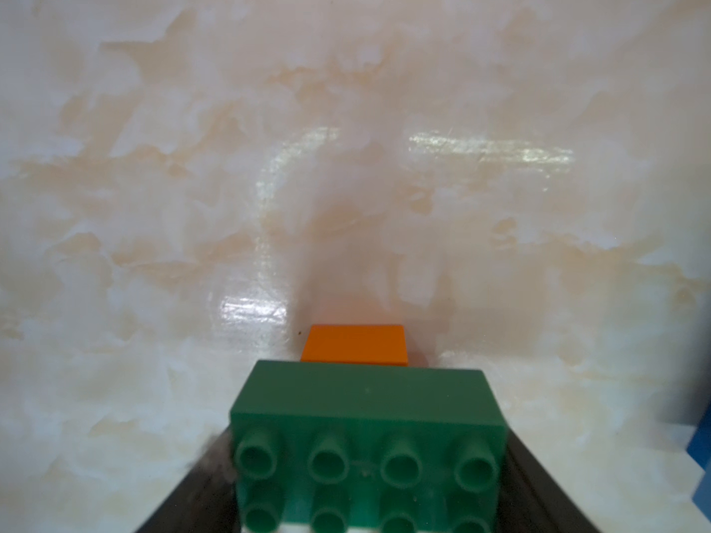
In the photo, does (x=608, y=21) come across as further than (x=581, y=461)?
No

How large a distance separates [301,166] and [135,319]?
0.078 meters

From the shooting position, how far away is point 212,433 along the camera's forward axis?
0.134 metres

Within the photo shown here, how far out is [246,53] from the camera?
9.2cm

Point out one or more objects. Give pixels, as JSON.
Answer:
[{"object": "green brick", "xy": [367, 411]}, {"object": "orange brick", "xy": [354, 344]}]

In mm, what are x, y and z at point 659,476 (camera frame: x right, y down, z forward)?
(119, 76, 133)

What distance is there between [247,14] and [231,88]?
0.062 ft

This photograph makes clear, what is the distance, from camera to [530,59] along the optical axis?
0.297 feet

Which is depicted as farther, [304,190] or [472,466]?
[304,190]

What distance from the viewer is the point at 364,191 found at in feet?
0.339

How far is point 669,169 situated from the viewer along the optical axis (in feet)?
0.322

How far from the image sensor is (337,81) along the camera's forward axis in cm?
9.4

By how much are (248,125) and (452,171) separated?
0.205ft

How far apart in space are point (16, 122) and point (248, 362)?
10.0 cm

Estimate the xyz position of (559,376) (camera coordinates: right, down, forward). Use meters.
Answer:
(0.073, 0.036, 0.121)

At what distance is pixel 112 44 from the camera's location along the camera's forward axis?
0.093 metres

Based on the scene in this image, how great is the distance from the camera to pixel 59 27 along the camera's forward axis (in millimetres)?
92

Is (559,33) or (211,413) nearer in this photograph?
(559,33)
